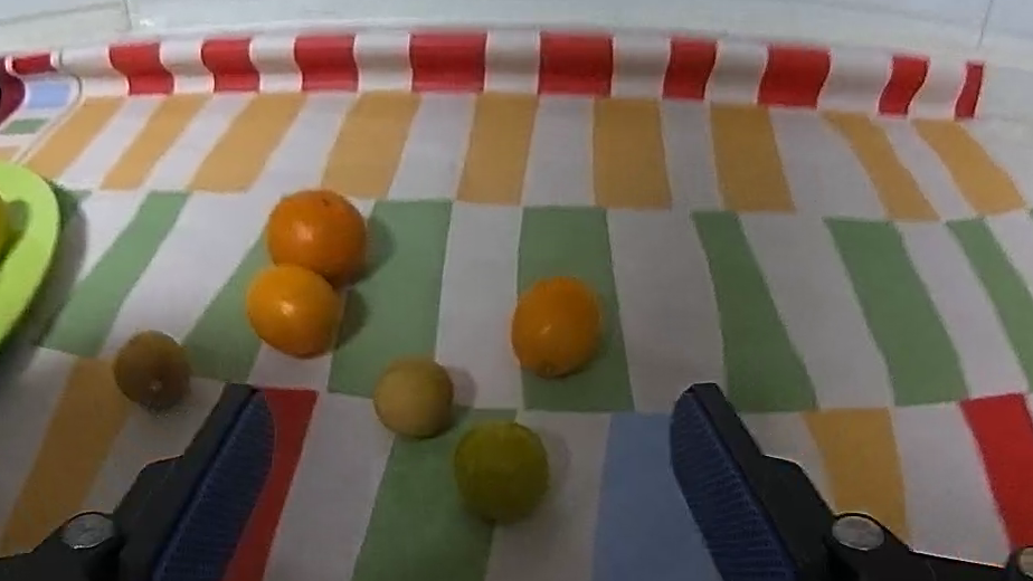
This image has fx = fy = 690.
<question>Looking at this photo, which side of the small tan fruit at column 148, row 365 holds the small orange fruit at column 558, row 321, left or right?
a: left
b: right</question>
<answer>b: right</answer>
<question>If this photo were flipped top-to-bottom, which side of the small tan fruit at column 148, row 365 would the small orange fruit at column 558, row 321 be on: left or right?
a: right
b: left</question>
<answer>a: right</answer>
